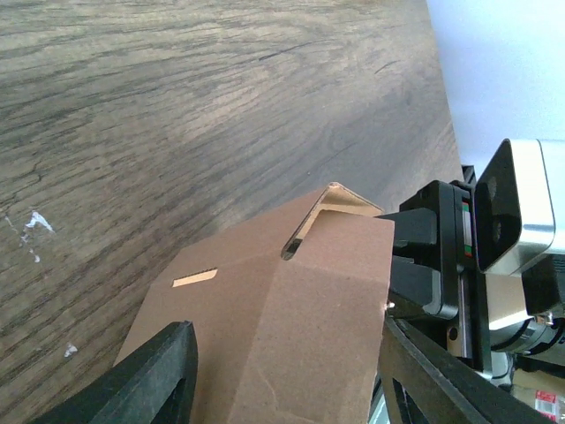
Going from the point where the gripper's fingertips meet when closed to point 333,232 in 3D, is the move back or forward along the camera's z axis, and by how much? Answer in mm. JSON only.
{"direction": "forward", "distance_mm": 18}

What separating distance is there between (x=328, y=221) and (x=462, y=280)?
0.294 ft

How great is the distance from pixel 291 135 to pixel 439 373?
25.0cm

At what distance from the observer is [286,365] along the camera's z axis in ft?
0.274

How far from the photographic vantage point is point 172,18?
21.5cm

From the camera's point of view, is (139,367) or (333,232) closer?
(139,367)

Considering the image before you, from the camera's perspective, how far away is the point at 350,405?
8.1 centimetres

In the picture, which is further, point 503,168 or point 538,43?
point 538,43

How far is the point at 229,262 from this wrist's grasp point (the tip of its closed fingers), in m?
0.041

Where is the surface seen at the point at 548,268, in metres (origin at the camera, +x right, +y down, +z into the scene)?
(0.086, 0.017, 0.112)

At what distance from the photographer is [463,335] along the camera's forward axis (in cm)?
15.7

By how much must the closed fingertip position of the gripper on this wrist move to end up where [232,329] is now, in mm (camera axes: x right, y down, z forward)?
(-16, -3, 1)

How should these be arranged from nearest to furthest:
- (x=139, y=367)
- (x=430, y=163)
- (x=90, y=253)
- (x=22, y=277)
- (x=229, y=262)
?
(x=139, y=367), (x=229, y=262), (x=22, y=277), (x=90, y=253), (x=430, y=163)

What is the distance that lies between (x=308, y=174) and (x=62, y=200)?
19.3 cm

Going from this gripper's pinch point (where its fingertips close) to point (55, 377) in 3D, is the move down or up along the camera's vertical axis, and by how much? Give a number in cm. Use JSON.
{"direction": "down", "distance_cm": 4.2}

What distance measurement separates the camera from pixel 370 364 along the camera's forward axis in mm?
86

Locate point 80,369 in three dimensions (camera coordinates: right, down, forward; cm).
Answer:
(-10.2, 7.7, 17.0)

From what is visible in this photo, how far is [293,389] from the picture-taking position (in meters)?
0.081

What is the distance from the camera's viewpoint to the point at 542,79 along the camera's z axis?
1.800 feet

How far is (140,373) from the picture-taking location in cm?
6.6

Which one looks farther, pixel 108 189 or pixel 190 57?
pixel 190 57

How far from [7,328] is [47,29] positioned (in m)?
0.141

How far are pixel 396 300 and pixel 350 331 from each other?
7.8 cm

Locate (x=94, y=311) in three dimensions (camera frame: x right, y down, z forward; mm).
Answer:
(-98, 49, 176)

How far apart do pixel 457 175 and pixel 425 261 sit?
20.34 inches

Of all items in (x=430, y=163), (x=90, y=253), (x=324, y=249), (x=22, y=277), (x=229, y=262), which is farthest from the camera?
(x=430, y=163)

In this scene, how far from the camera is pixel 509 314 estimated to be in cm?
14.8
